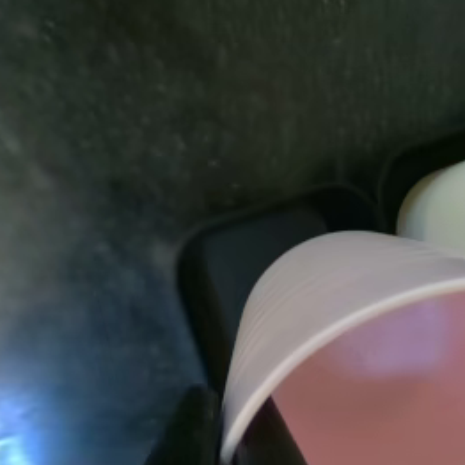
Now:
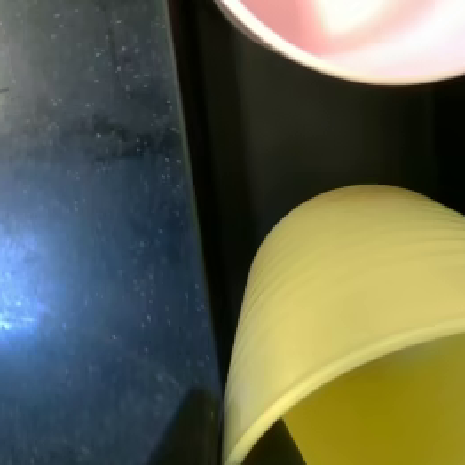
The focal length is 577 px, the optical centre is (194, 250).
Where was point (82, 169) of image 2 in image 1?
[122, 453]
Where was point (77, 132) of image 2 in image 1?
[116, 429]
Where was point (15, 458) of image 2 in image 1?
out of view
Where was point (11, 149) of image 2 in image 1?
[72, 451]
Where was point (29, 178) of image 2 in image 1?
out of view
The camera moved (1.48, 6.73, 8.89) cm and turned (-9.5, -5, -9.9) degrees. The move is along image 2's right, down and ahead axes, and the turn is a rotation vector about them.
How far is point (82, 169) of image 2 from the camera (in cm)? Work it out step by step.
Match in image 1: (122, 453)
Lens distortion: small
Corrected for the turn = (122, 453) rotated by (9.5, 5, 9.9) degrees = (150, 339)
Parallax in y = 339 - 169 = 170 px
Pixels from centre = 339 - 250 = 89 px
Depth = (focal length * move down - pixels from centre * move ahead) / parallax = (577 * 6.73 - 89 * 8.89) / 170 = (3883.21 - 791.21) / 170 = 3092 / 170 = 18.2 cm
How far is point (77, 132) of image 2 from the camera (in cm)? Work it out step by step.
Match in image 1: (116, 429)
Lens distortion: small
Corrected for the turn = (116, 429) rotated by (9.5, 5, 9.9) degrees = (148, 317)
Parallax in y = 317 - 132 = 185 px
Pixels from centre = 317 - 250 = 67 px
Depth = (focal length * move down - pixels from centre * move ahead) / parallax = (577 * 6.73 - 67 * 8.89) / 185 = (3883.21 - 595.63) / 185 = 3287.58 / 185 = 17.8 cm
